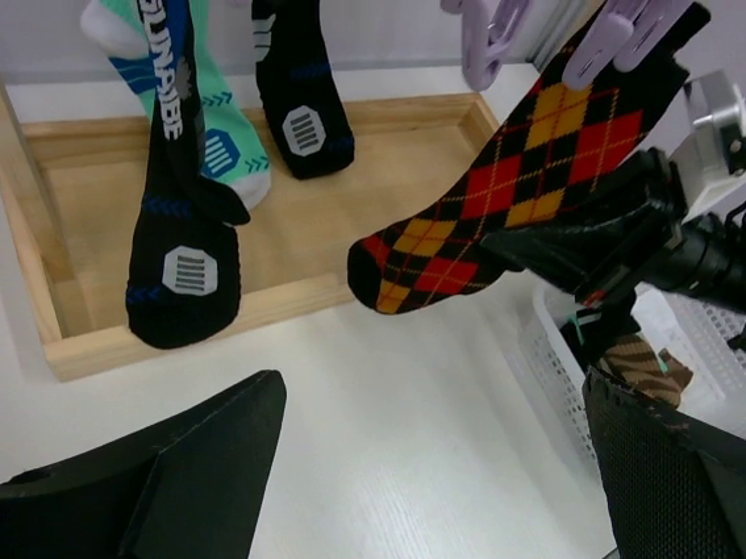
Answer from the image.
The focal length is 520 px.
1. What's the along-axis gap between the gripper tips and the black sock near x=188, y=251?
0.254 m
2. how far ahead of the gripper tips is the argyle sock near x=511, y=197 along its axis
0.218 m
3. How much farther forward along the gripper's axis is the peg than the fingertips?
0.196 m
